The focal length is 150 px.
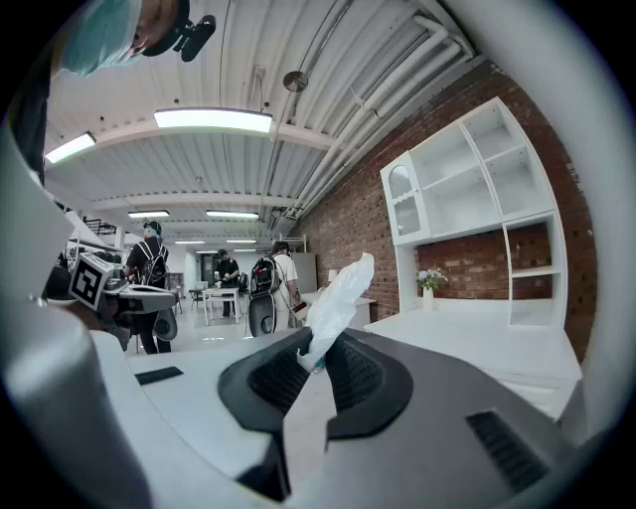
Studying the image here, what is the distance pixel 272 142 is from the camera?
61.69 inches

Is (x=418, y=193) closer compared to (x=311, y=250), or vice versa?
(x=418, y=193)

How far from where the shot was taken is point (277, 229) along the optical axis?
4686 mm

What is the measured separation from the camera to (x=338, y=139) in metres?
1.483

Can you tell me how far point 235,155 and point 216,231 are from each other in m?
3.687

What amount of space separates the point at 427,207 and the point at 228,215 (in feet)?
12.319

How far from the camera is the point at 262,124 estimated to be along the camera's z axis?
1183mm

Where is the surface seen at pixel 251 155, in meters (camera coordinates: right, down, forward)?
(-1.102, -1.592, 2.062)

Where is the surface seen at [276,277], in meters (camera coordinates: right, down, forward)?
(-0.489, 0.279, 1.655)

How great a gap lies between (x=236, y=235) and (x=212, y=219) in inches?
38.52

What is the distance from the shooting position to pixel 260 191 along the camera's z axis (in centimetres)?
315.4

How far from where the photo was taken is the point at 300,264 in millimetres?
2949

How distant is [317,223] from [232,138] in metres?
2.177

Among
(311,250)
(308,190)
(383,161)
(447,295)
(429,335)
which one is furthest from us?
(311,250)

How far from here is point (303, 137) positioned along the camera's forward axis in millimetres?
1619

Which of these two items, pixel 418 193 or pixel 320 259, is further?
pixel 320 259

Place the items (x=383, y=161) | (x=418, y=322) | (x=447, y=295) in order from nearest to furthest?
(x=418, y=322), (x=447, y=295), (x=383, y=161)

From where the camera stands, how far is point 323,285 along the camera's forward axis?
293.2cm

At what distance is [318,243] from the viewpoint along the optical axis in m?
3.113

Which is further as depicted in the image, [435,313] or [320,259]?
[320,259]

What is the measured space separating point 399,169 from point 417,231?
500mm

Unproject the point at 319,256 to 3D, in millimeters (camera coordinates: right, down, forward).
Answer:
(-5, 74, 3088)

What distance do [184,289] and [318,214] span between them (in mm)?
5996
